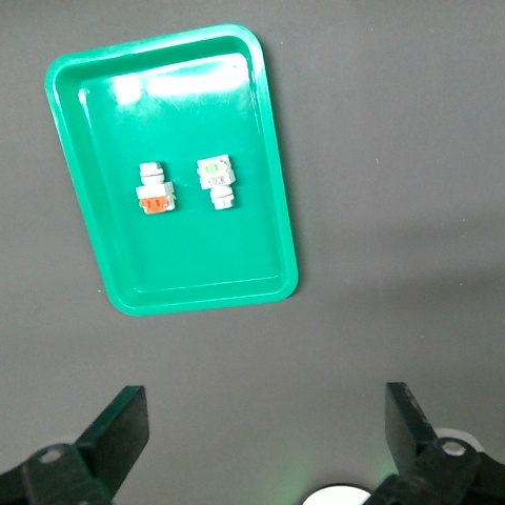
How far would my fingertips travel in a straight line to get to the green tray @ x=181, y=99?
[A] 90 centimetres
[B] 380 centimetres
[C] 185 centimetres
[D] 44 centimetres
D
